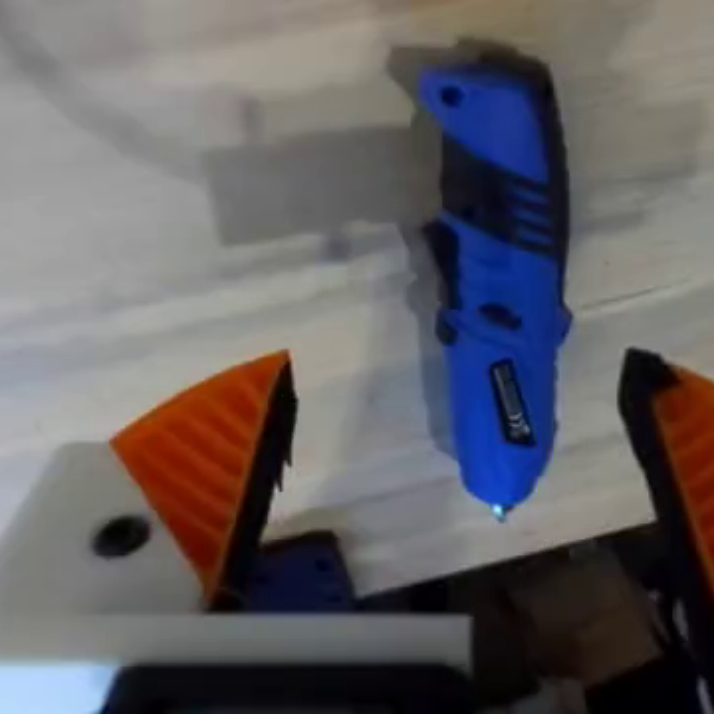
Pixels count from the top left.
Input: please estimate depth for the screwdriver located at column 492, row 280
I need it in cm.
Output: The screwdriver located at column 492, row 280 sits about 26.2 cm away.
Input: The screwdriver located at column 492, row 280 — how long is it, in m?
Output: Estimated 0.192 m.
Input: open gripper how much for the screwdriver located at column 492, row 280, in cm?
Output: That'd be about 4.5 cm.
